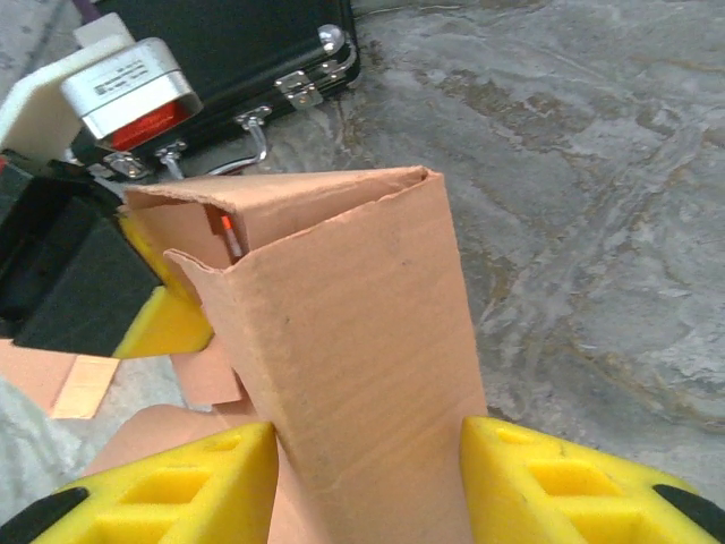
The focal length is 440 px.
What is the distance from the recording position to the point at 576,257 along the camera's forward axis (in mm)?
287

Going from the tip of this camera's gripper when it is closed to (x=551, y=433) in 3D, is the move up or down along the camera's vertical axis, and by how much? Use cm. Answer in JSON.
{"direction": "down", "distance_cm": 6.2}

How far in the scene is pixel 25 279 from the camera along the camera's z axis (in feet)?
0.547

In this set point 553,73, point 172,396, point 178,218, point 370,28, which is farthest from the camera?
point 370,28

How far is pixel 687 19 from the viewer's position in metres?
0.302

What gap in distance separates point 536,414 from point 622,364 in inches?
2.31

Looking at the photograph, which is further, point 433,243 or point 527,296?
point 527,296

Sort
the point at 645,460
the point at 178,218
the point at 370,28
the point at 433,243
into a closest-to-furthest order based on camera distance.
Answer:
the point at 433,243
the point at 178,218
the point at 645,460
the point at 370,28

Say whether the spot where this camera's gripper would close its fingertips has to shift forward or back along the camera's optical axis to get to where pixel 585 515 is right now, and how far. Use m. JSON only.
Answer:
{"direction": "back", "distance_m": 0.035}

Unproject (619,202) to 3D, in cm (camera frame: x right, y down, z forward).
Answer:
(16.6, -4.6, 28.7)

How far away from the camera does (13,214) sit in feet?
0.471

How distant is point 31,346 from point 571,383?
276 millimetres

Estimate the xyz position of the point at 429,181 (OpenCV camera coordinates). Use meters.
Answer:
(0.013, -0.018, 0.087)

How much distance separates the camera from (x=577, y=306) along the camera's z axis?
0.915 feet

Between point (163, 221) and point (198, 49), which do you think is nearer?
point (163, 221)

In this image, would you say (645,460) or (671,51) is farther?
(671,51)

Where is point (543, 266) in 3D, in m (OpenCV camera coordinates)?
(0.119, -0.004, 0.294)

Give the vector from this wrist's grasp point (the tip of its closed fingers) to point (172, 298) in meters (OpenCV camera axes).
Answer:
(-0.079, -0.025, 0.085)

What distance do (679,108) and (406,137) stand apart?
0.188 meters

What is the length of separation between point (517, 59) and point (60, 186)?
0.324 m

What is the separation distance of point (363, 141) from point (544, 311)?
7.97 inches

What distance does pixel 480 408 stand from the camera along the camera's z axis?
0.107 meters

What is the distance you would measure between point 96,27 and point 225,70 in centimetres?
19.2

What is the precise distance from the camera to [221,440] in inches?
3.21

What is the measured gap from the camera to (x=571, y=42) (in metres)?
0.330

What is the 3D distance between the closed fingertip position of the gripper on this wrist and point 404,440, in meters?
0.008

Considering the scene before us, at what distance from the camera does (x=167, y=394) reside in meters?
0.381
